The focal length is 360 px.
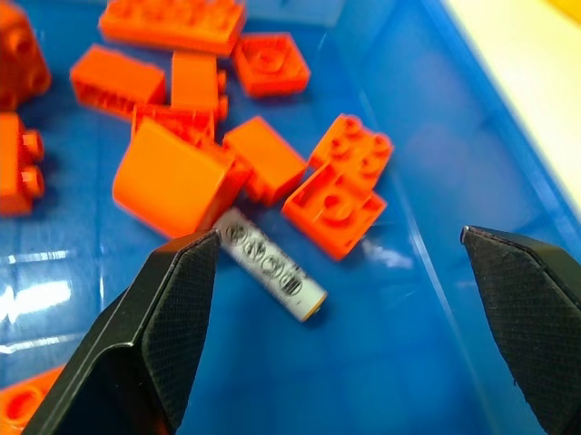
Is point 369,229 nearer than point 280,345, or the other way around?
point 280,345

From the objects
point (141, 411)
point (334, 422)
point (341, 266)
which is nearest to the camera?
point (141, 411)

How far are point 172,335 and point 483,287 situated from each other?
0.251ft

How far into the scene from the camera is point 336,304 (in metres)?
0.14

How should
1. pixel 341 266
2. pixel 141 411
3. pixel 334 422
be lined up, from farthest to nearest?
1. pixel 341 266
2. pixel 334 422
3. pixel 141 411

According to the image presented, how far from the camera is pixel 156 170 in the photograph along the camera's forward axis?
112mm

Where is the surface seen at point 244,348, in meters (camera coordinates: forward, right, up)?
(0.118, -0.014, -0.043)

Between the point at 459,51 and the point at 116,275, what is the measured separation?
0.15 m

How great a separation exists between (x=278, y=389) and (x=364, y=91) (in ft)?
0.51

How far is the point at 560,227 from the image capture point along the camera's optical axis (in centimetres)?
10.4

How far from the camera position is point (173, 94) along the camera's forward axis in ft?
0.49

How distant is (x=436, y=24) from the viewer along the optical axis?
0.474 ft

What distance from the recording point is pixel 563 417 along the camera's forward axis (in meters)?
0.06

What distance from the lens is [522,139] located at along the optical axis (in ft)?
0.38

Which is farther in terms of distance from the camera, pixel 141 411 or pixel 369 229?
pixel 369 229

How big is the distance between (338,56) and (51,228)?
6.72 inches

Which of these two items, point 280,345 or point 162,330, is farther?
point 280,345

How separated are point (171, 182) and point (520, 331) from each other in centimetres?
10.0

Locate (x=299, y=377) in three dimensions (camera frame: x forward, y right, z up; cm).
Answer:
(11.9, 0.4, -5.3)

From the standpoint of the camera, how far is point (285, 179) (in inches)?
5.58

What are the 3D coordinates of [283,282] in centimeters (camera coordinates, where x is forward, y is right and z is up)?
(12.6, -0.1, -2.3)

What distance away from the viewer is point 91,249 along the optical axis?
0.397ft

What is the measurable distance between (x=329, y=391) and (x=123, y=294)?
83 mm
